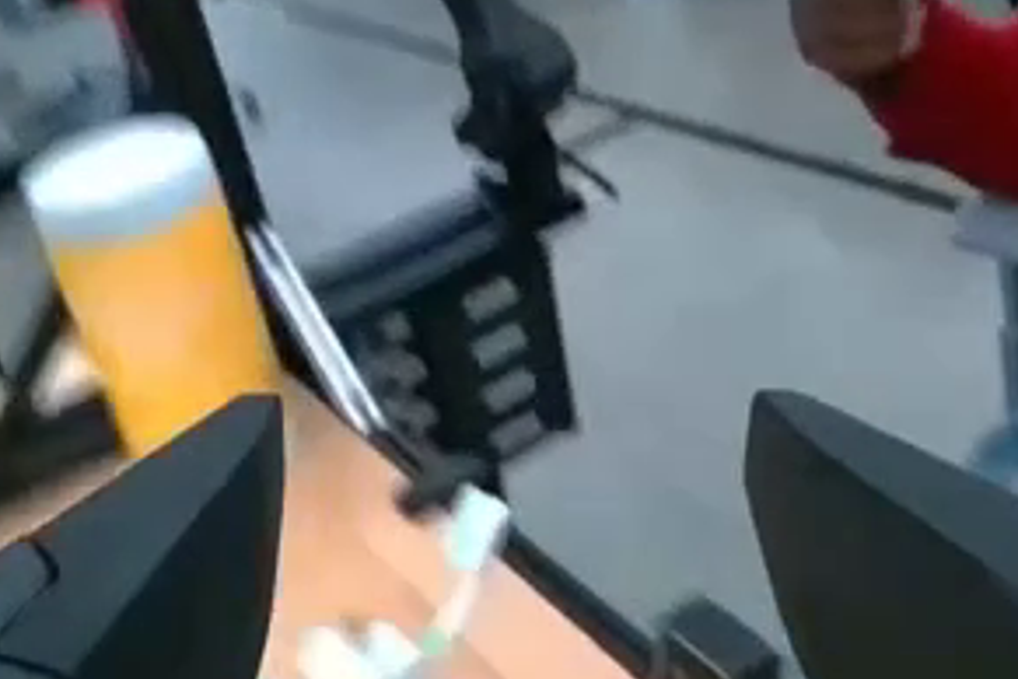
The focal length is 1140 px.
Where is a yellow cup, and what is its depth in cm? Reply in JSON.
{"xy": [127, 197], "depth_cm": 61.4}
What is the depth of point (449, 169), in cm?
311.0
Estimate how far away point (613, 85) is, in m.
3.384
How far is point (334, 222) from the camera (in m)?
2.972
